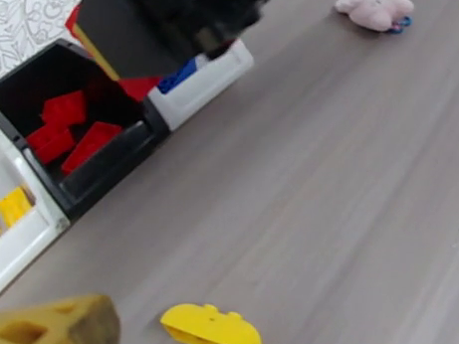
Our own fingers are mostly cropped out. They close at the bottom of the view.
Question: Is the yellow curved lego at (213, 334) leftward or rightward of the gripper?
Answer: left

Question: In gripper-forward terms, how far away is the yellow curved lego at (213, 334) from the tips?
Answer: 7.7 centimeters

